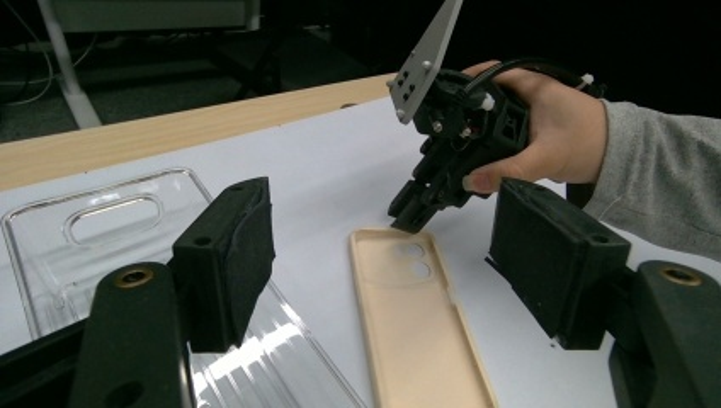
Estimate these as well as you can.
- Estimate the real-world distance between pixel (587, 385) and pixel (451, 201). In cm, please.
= 17.2
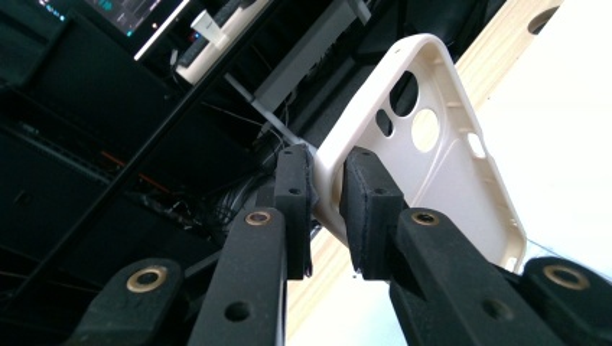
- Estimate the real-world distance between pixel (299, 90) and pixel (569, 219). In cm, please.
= 199.9
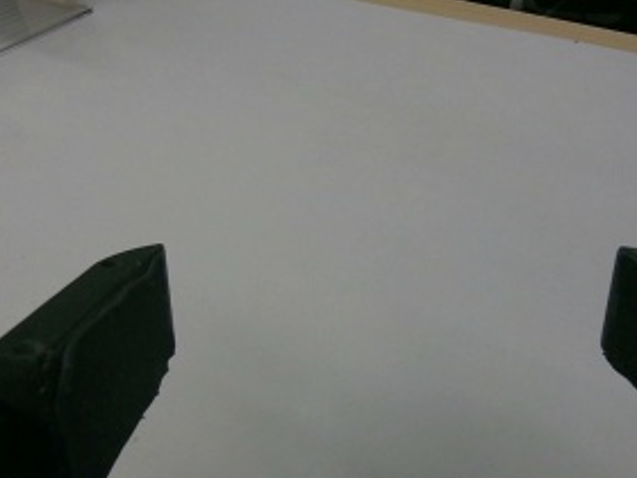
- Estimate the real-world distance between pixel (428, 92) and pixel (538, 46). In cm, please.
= 10.5
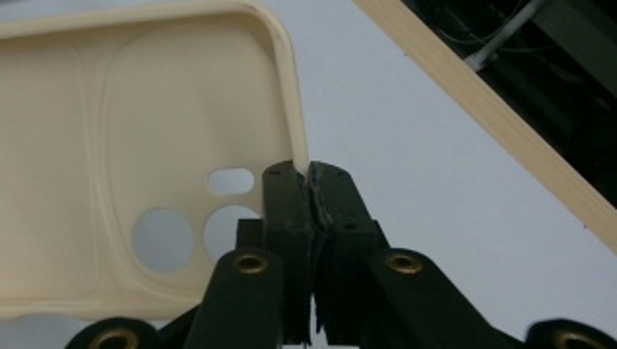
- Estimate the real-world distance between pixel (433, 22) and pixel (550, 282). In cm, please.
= 155.6
